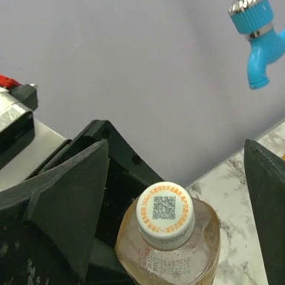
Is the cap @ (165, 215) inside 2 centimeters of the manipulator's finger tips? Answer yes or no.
no
